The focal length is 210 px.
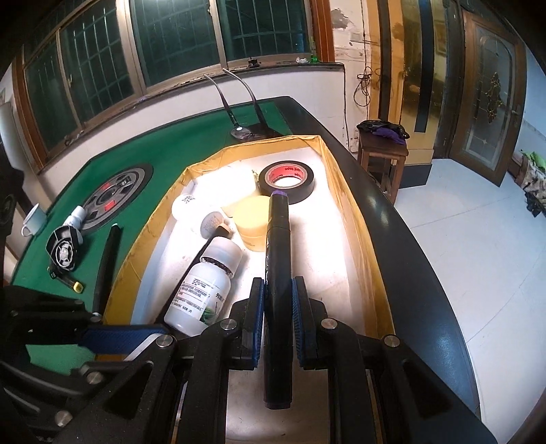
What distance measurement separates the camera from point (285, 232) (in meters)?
0.14

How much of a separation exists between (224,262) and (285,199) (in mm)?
66

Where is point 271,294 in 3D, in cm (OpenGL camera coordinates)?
(-0.1, -3.6, -11.5)

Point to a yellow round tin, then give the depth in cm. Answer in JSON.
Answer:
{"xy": [252, 219], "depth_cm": 17.5}

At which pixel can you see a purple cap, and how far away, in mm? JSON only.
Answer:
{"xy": [278, 307], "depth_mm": 109}

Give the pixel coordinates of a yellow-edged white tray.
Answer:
[345, 219]

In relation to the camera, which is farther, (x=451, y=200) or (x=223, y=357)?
(x=451, y=200)

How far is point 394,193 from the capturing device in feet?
3.54

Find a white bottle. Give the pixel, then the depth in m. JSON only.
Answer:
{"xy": [205, 283], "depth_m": 0.138}

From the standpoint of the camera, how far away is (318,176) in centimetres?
23.1

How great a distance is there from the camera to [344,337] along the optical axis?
0.07 metres

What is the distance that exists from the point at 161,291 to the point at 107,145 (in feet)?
5.27

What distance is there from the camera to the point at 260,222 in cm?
17.1

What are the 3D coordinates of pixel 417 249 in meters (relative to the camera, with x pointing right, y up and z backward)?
(0.140, -0.018, -0.170)

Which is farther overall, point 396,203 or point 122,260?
point 396,203

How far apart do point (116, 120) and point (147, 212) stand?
4.557ft

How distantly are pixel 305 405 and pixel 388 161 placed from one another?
4.834ft

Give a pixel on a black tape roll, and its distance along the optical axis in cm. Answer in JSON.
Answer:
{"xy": [286, 181], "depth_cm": 23.3}

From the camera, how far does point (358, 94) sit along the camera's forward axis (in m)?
1.19

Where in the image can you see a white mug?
(32,219)

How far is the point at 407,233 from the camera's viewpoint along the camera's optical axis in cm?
18.6

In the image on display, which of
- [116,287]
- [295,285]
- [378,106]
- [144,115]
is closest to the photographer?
[295,285]

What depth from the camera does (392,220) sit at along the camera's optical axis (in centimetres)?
20.1
